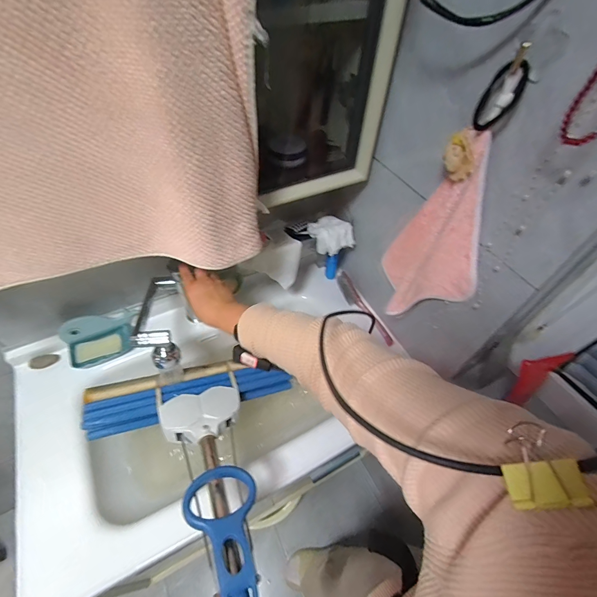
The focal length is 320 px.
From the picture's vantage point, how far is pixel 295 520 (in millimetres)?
1164

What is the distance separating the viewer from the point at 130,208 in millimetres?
437

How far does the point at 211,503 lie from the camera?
1.501ft

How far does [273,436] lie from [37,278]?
0.526m

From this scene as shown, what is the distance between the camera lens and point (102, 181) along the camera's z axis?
15.73 inches

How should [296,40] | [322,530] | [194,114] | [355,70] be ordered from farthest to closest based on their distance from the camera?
[322,530] → [296,40] → [355,70] → [194,114]

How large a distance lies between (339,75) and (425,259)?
1.149ft

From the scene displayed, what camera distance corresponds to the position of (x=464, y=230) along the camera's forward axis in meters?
0.477

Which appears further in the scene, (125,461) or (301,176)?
(301,176)

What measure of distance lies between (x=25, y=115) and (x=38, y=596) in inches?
26.28

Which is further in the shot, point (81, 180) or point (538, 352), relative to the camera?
point (538, 352)

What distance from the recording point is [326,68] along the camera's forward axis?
1.832ft

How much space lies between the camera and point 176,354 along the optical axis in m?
0.591

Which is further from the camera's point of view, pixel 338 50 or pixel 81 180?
pixel 338 50

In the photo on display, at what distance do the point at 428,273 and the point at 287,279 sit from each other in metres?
0.304

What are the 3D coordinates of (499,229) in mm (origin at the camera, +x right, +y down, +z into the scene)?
(276, -95, 441)

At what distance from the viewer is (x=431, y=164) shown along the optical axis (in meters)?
0.506

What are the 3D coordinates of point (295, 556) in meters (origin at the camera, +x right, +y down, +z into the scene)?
(-0.011, 0.905, 1.127)

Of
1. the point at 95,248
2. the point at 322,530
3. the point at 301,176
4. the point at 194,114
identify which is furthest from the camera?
the point at 322,530

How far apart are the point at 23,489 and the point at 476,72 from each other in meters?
0.935

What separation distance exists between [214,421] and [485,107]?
1.955 ft

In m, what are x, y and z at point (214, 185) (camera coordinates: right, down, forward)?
(-0.108, -0.147, 0.414)

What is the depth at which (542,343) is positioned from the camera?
2.065 ft
